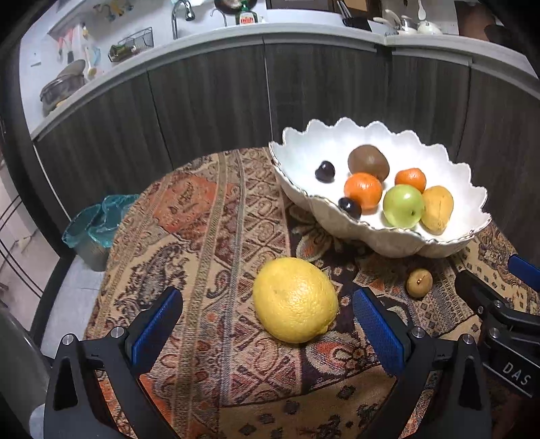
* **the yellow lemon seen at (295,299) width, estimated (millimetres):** 50
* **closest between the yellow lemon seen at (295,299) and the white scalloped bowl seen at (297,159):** yellow lemon
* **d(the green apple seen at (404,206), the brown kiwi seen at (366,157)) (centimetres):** 9.2
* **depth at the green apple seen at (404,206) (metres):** 0.173
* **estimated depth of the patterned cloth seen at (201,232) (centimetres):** 22.5
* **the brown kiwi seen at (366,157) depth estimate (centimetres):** 23.3
